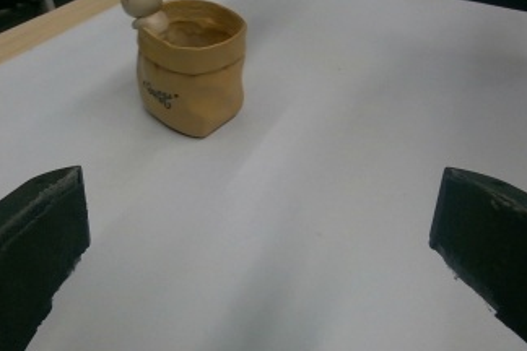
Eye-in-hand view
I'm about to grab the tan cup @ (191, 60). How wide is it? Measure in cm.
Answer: 7.5
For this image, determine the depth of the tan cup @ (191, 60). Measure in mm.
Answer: 224
